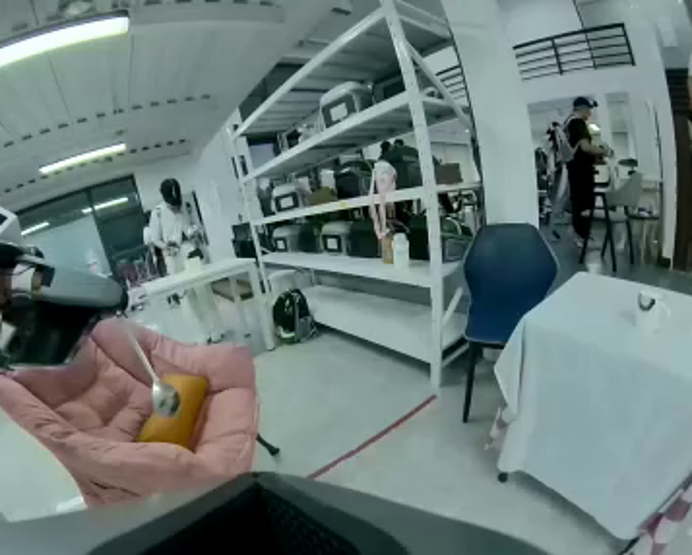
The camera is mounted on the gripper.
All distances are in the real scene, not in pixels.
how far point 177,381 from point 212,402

15.9 centimetres

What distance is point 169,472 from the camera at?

47.0 centimetres

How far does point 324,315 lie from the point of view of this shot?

247.3 centimetres

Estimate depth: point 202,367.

99.8 centimetres

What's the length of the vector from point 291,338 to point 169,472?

193.2 centimetres

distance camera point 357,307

247.8 centimetres

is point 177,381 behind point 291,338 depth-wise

nope

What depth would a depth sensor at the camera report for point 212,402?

94.8 centimetres

